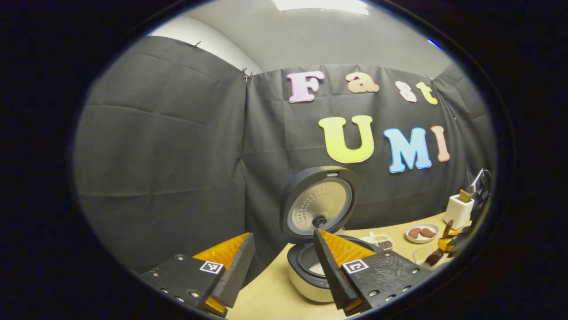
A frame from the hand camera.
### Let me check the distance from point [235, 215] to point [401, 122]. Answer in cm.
Roughly 137.0cm.

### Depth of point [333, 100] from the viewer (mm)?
Roughly 886mm.

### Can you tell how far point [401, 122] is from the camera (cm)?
Roughly 70.8cm.

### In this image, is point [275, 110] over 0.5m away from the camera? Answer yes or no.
Yes.

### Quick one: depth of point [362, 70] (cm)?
Roughly 86.0cm.

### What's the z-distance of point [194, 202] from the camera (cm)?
Roughly 60.0cm.

